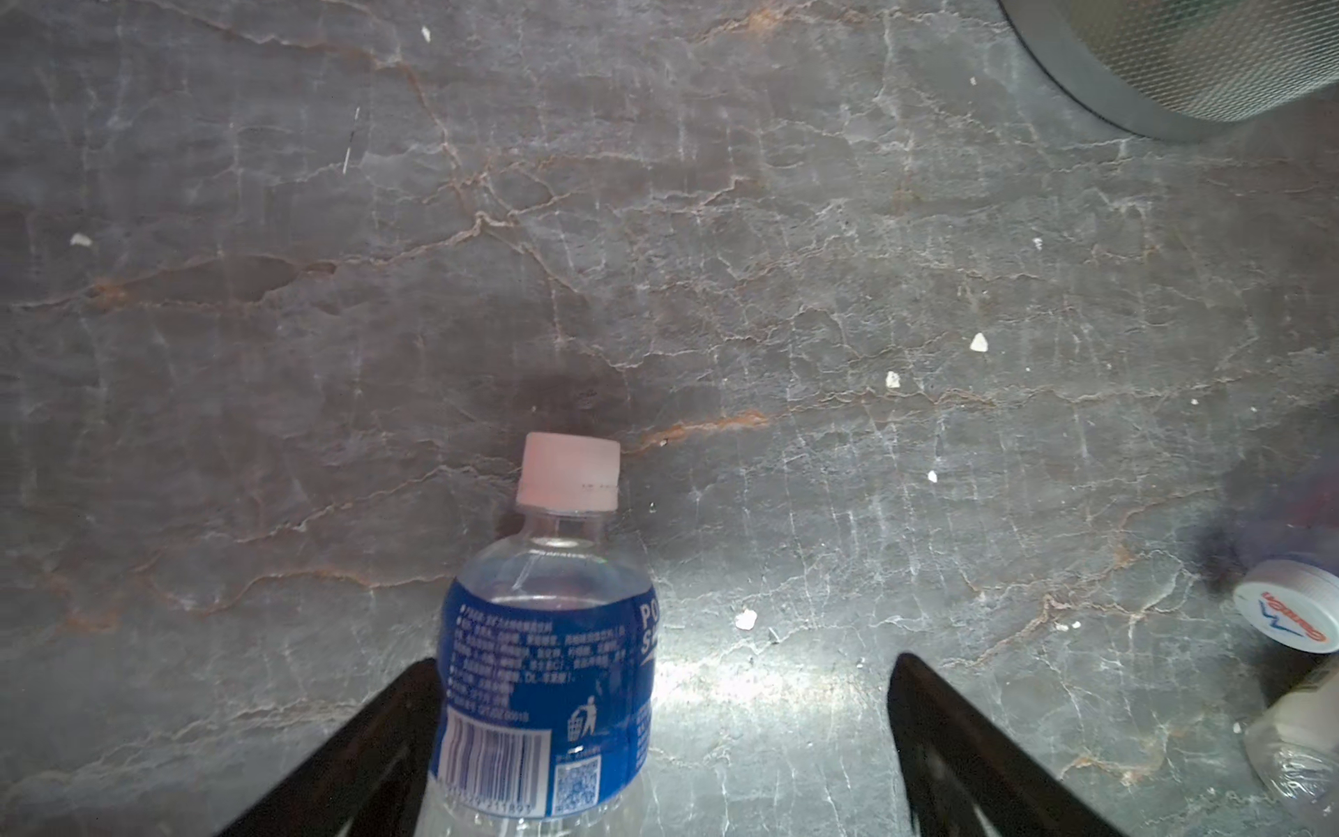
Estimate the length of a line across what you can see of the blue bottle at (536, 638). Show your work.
Physical size ≈ 5.8 cm
Endpoints: (440, 631), (656, 648)
Apparent size = √((656 - 440)² + (648 - 631)²) = 217 px
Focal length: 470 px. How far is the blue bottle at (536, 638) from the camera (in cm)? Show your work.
Distance from the camera = focal length · physical size / apparent size = 470 · 5.8 / 217 = 12.6 cm
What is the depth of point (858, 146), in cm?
21.5
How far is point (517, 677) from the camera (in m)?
0.113
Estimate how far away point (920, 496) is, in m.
0.207
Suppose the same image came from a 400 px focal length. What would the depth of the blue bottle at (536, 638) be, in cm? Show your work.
Distance from the camera = focal length · physical size / apparent size = 400 · 5.8 / 217 = 10.7 cm
